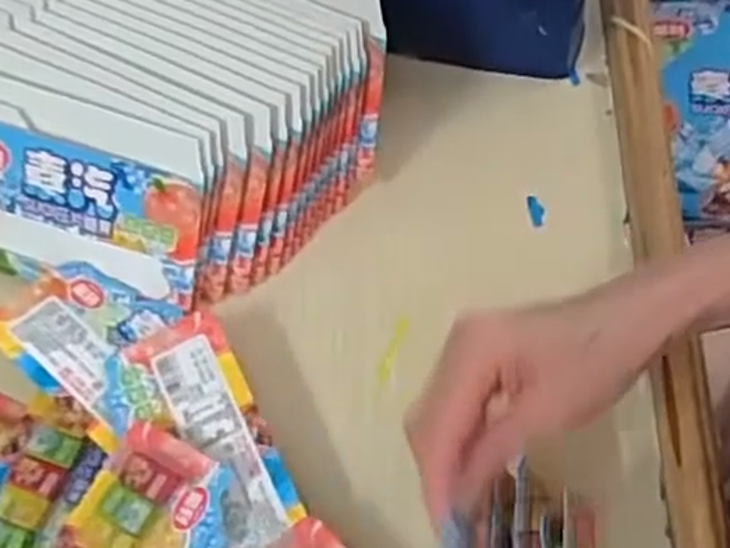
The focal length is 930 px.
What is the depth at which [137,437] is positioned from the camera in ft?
1.490

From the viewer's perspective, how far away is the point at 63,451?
48.3cm

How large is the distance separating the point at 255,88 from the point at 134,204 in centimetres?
8.9

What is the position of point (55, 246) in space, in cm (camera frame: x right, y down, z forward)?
(-16.8, -1.3, 53.0)

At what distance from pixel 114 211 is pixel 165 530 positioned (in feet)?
0.576

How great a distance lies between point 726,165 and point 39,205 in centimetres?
44.1

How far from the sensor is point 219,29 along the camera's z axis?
1.676ft

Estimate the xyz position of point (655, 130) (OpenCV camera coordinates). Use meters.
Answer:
(0.167, -0.082, 0.531)

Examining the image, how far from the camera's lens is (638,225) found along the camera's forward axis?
500 mm

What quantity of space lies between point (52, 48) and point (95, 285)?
0.127m

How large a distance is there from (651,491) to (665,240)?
0.136 m

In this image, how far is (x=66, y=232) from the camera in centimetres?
52.6

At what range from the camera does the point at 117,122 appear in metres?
0.507

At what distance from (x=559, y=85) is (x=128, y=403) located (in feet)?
1.007

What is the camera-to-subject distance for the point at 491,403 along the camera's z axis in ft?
1.199

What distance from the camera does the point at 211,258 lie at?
51.5cm

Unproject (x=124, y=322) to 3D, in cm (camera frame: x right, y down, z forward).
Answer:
(-12.7, 2.8, 50.9)

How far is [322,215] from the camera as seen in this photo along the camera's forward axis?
539 mm
